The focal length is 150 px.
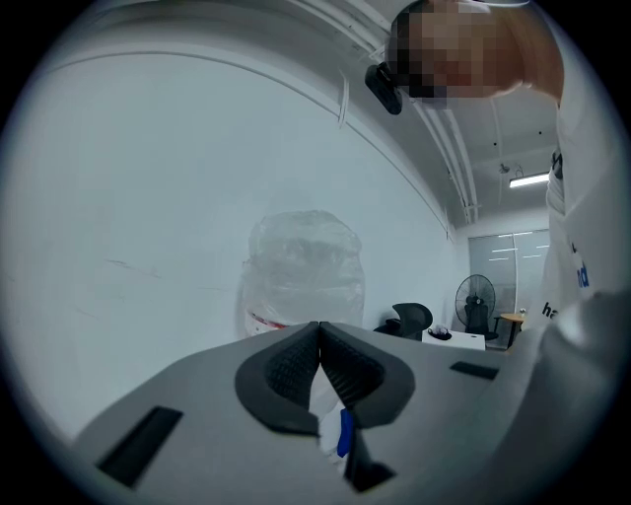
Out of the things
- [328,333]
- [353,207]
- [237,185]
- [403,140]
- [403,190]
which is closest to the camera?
[328,333]

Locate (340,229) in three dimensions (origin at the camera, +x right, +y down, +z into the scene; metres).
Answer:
(0.041, -0.036, 0.250)

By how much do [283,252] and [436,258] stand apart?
1.828 metres

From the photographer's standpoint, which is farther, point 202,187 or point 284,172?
point 284,172

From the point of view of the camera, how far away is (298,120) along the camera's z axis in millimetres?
510

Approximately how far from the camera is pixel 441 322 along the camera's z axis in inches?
61.65

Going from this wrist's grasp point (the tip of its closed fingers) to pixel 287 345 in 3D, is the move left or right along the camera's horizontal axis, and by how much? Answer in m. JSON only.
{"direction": "left", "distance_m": 0.024}

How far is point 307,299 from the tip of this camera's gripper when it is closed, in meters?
0.106

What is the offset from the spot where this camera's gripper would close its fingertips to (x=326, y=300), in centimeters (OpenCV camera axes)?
(0.7, 2.3, 10.8)

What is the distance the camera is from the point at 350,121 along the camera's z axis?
2.344 feet

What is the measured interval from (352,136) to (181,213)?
875mm

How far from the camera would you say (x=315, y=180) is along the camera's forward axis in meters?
0.534

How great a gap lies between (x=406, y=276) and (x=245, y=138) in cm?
112.5

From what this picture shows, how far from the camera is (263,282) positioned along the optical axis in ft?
0.719

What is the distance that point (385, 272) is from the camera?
0.743 m

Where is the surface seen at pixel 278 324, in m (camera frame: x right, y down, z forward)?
(-0.057, 0.112, 0.203)

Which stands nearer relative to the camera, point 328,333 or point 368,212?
point 328,333

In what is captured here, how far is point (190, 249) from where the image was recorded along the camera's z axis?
0.300m

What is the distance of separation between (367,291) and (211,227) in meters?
0.642

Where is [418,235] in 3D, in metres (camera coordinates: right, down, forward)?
(0.850, -0.124, 1.097)

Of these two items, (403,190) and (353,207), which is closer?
(353,207)

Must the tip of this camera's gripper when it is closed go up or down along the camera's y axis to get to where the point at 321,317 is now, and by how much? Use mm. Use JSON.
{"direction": "down", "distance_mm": 49}

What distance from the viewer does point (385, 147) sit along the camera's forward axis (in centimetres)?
92.8

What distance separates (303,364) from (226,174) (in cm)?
47.3

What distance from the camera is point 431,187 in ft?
5.280

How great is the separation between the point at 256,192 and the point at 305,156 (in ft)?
0.846

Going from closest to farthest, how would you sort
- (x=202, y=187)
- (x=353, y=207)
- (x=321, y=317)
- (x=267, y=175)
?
(x=321, y=317), (x=202, y=187), (x=267, y=175), (x=353, y=207)
